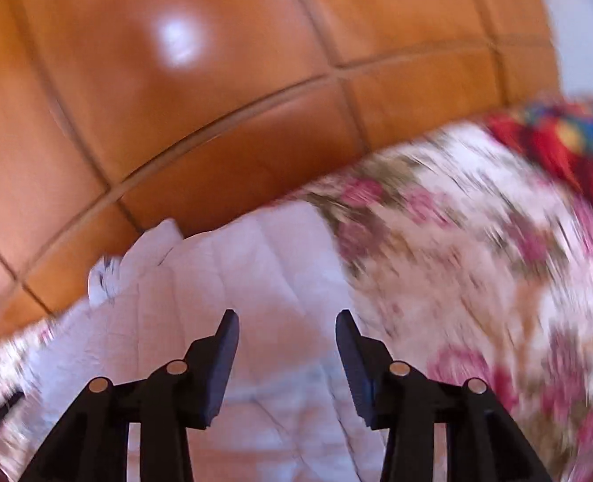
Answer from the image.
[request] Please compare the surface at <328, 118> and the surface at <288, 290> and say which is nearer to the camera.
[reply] surface at <288, 290>
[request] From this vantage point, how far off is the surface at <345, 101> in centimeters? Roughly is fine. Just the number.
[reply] 39
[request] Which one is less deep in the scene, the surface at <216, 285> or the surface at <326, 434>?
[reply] surface at <326, 434>
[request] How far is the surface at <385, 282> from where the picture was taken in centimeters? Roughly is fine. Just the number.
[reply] 22
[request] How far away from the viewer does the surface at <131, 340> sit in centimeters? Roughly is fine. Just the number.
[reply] 21
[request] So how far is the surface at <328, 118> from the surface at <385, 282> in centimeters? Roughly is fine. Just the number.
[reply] 29
